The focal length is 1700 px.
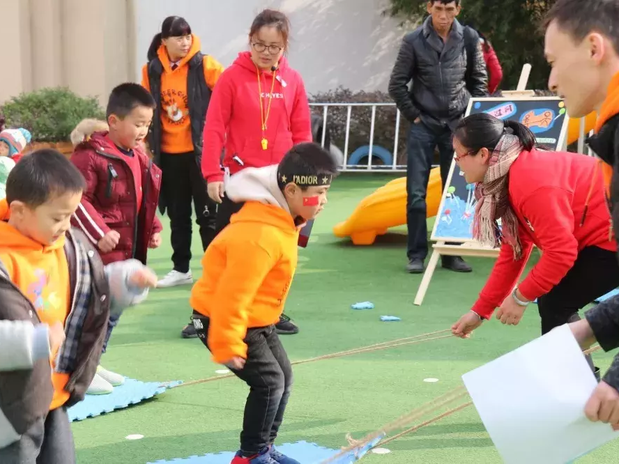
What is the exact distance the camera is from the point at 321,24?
31049mm

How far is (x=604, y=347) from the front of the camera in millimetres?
4507

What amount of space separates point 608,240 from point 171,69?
6326 millimetres

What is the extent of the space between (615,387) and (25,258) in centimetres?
216

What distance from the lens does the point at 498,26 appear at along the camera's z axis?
94.1ft

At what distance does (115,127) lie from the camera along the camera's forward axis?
8.90 metres

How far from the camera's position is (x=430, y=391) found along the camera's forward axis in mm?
8658

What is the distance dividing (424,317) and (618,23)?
774 cm

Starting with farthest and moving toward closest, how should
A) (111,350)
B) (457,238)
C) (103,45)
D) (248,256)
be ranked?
(103,45)
(457,238)
(111,350)
(248,256)

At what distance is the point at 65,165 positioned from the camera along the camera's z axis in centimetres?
530

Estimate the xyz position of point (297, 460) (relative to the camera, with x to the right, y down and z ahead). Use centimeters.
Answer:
(-5, 95, 703)

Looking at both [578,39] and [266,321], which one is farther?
[266,321]

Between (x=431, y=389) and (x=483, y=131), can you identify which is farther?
(x=431, y=389)

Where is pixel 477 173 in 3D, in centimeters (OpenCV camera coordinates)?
(70, -24, 706)

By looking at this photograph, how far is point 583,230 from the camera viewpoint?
22.7 feet

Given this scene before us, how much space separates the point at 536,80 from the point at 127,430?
74.7ft

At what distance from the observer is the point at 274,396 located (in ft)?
22.0

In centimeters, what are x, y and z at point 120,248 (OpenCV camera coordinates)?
(-100, 9, 896)

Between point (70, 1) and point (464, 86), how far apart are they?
15.2m

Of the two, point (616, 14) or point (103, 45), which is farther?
point (103, 45)

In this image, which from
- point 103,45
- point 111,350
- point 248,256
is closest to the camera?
point 248,256

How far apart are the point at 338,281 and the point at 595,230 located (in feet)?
23.6

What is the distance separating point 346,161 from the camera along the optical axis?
2853 cm
